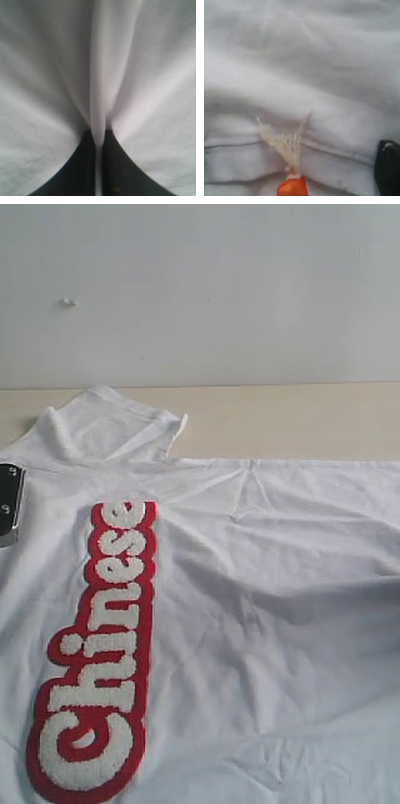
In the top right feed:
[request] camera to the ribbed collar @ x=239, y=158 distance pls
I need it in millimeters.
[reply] It's about 116 millimeters away.
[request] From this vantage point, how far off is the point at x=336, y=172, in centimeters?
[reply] I'd say 12.3 centimeters.
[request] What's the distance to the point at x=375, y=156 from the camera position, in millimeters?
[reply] Around 122 millimeters.
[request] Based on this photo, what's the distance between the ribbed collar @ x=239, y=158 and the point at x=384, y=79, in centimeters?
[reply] That's roughly 7.8 centimeters.
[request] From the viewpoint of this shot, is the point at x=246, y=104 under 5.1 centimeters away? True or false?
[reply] False.
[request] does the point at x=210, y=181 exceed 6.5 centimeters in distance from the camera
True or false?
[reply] True.
